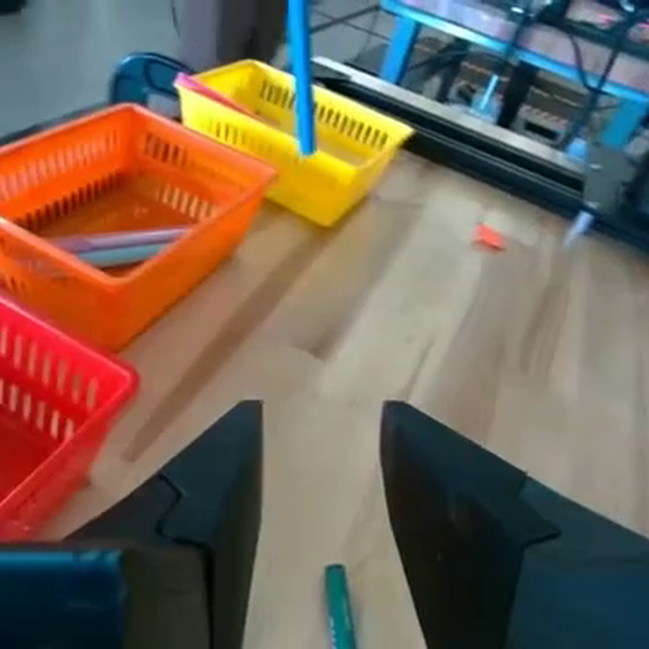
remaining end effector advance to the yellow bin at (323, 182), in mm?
308 mm
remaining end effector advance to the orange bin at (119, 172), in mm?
290 mm
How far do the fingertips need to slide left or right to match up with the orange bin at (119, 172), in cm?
Left by 11.3 cm
